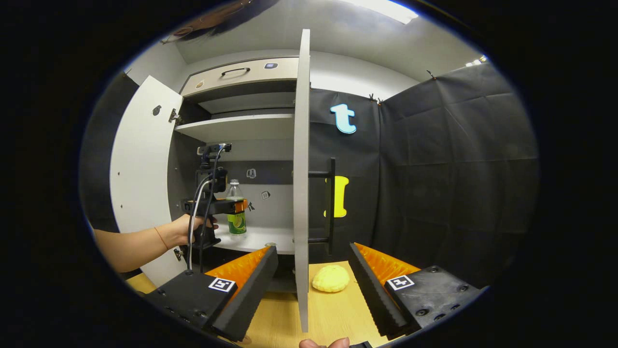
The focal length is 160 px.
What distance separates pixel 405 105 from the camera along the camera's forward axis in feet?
2.839

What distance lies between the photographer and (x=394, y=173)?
980 mm

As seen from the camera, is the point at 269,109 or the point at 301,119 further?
the point at 269,109

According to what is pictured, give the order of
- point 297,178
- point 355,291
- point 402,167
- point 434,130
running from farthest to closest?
point 402,167 → point 434,130 → point 355,291 → point 297,178

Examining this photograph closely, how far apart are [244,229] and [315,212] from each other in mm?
629

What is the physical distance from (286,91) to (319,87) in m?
0.855

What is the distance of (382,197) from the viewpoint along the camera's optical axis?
1.069 metres

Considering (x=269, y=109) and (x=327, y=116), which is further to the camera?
(x=327, y=116)

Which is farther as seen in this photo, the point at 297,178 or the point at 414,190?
the point at 414,190

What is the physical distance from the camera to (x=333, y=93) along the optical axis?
1129 mm

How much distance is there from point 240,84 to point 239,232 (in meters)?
0.594

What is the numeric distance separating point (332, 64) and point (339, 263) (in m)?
2.064

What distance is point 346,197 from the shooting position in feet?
3.556

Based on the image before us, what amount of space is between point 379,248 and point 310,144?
105.1cm

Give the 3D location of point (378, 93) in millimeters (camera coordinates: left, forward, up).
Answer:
(-681, 1216, 950)

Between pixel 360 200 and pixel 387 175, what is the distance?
296 millimetres

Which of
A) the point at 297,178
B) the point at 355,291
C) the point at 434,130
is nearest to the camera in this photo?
the point at 297,178

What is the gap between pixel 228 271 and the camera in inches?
3.25

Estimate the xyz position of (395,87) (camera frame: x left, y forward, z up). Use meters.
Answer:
(-1.028, 1.352, 1.229)

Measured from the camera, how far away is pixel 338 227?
42.32 inches

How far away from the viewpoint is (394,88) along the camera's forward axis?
1.345 m

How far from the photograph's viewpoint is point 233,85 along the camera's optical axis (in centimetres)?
41.4

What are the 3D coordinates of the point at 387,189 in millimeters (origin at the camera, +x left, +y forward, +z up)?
(-571, 1034, -100)
